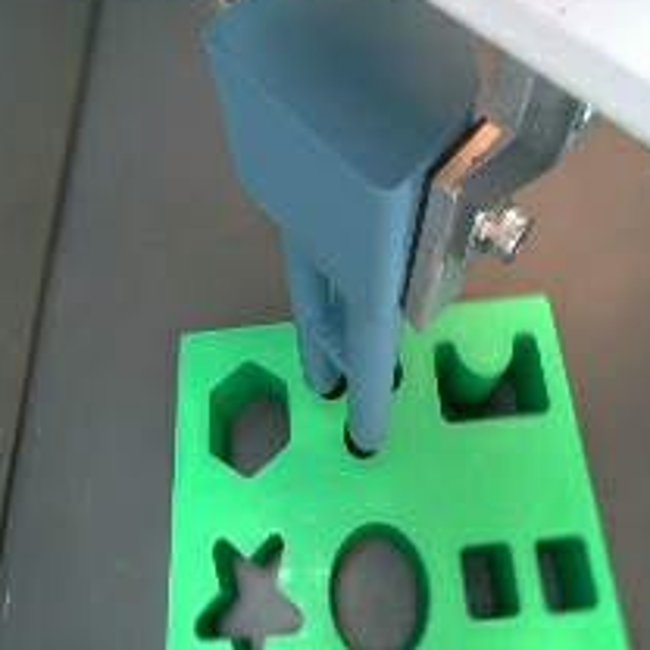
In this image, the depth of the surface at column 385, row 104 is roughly 11.9 cm.
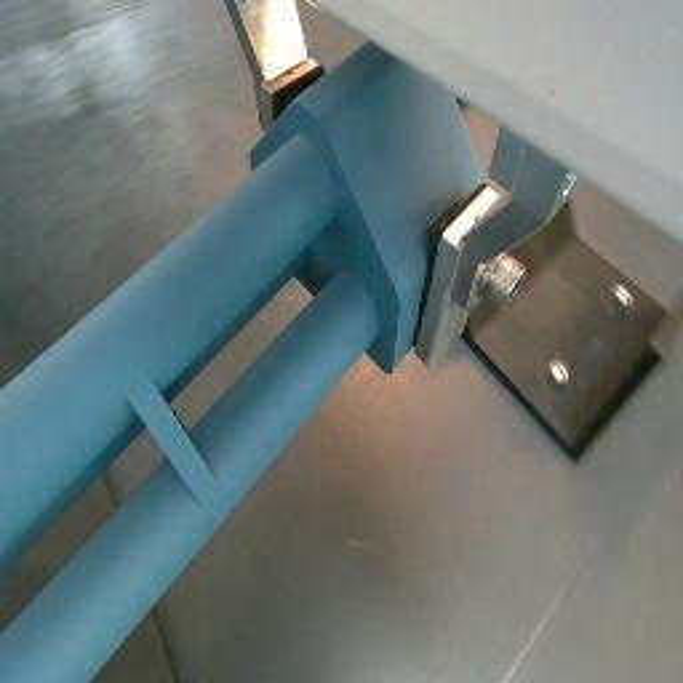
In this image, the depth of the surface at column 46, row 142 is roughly 23.9 cm.
